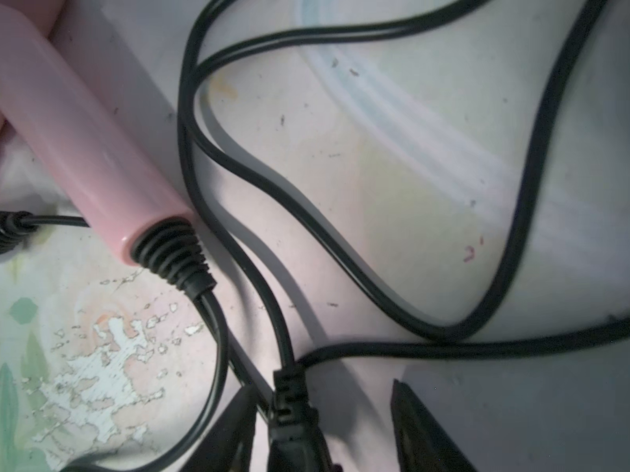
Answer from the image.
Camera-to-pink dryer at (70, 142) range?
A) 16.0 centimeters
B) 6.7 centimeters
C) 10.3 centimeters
C
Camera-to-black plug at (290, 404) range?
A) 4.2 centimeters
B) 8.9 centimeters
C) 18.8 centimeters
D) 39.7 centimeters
B
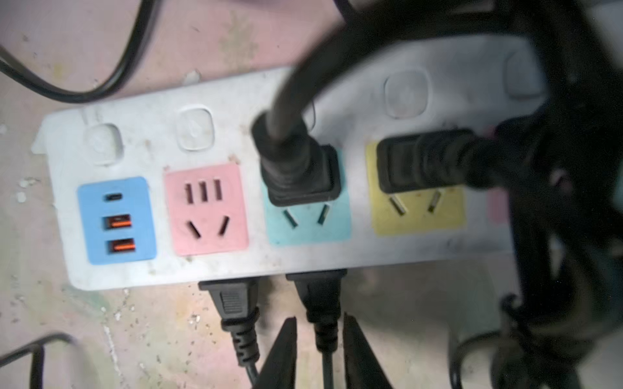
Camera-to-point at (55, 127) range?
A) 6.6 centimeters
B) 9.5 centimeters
B
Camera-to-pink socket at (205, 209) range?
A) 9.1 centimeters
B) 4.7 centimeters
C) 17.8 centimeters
A
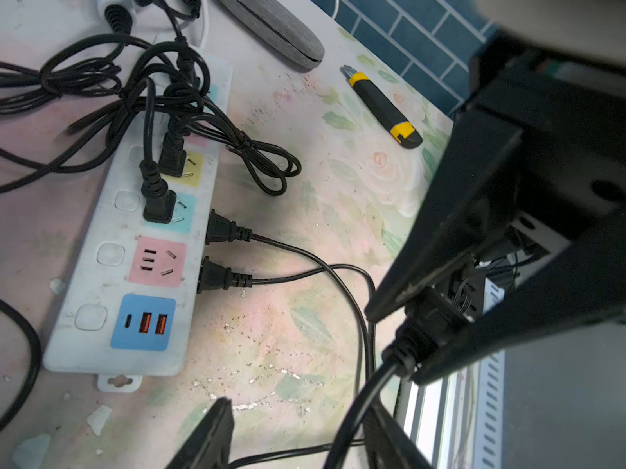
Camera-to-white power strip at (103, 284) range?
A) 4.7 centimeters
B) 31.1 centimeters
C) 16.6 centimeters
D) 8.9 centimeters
C
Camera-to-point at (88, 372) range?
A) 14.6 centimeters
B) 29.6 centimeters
A
